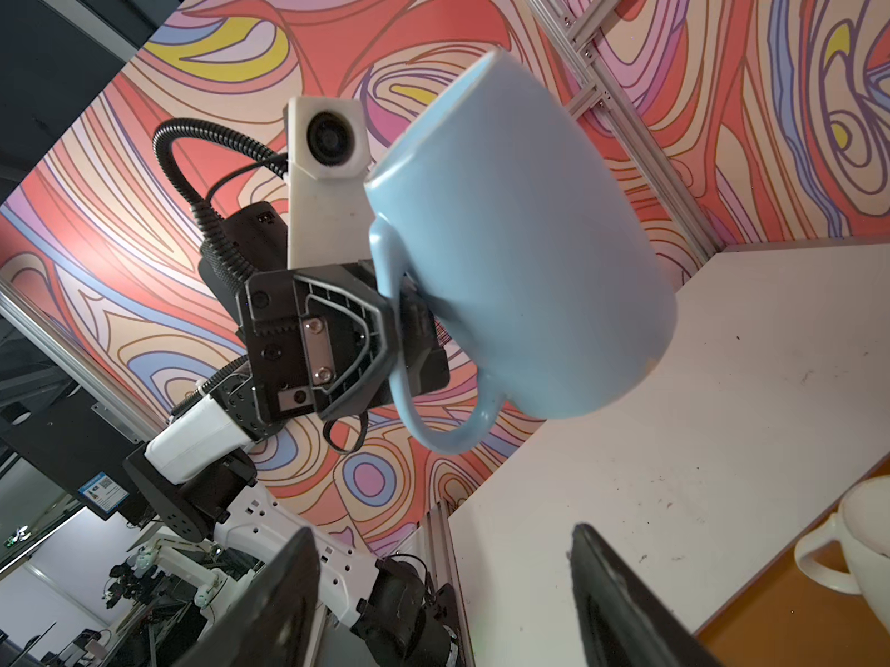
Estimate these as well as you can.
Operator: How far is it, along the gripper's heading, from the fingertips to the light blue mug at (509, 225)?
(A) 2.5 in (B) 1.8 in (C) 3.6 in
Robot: (B) 1.8 in
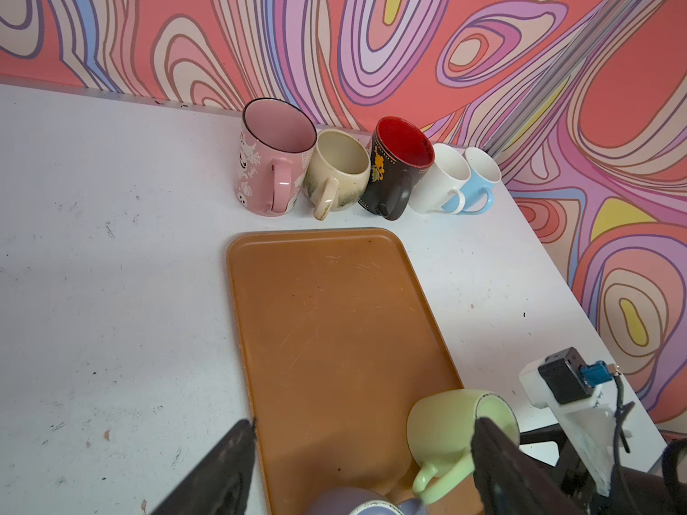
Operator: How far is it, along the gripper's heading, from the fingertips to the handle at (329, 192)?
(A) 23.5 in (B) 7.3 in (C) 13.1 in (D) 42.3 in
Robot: (C) 13.1 in
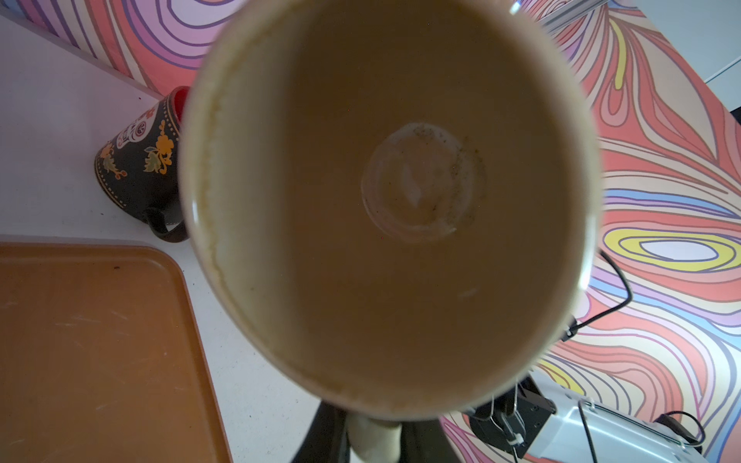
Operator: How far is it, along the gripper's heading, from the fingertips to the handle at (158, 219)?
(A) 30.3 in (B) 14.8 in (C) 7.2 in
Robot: (C) 7.2 in
